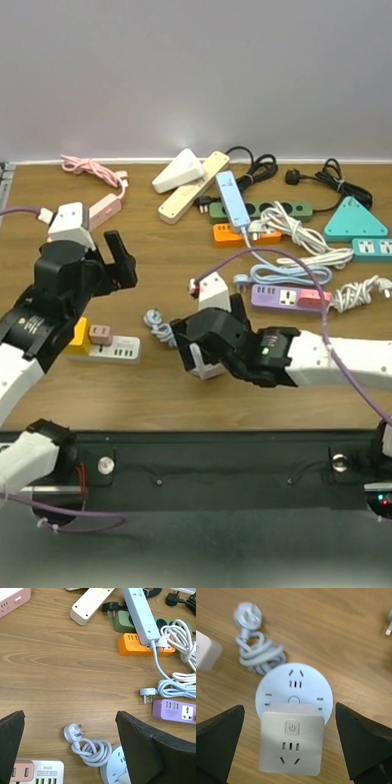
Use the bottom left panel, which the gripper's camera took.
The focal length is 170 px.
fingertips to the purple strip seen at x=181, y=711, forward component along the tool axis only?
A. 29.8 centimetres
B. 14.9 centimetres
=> B
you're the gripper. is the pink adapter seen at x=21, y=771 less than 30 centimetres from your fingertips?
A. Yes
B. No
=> A
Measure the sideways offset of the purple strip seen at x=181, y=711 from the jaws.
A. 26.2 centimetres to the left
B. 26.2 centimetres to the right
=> B
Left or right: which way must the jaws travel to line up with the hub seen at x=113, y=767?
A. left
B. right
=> B
